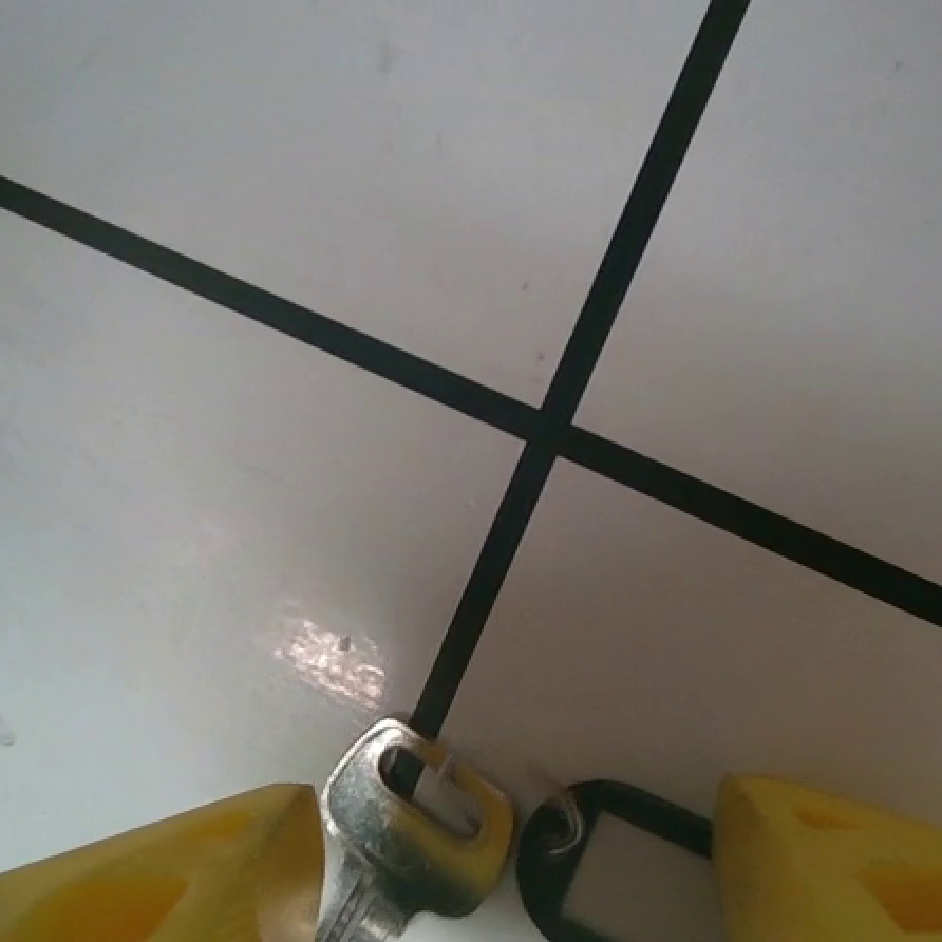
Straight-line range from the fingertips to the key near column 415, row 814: 0.02 m.
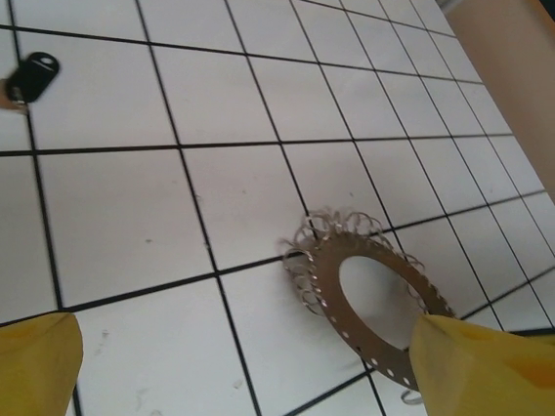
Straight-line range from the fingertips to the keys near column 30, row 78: 0.24 m.
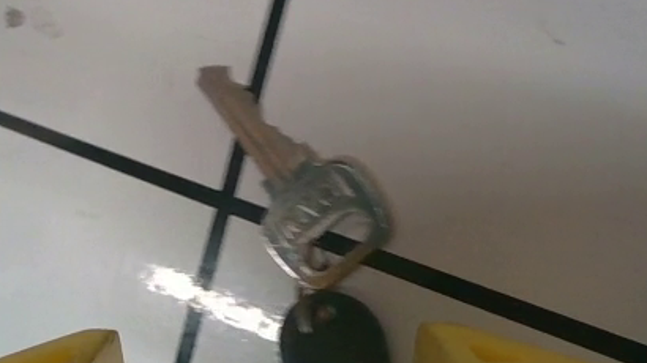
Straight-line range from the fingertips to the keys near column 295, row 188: 0.04 m.
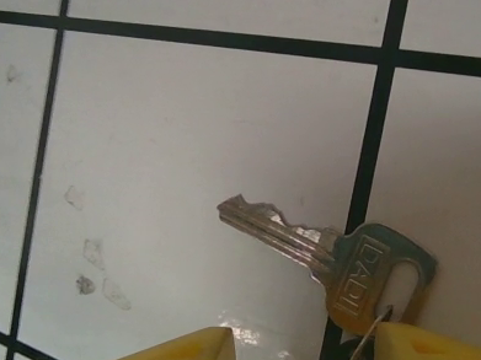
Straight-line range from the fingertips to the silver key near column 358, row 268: 0.02 m.
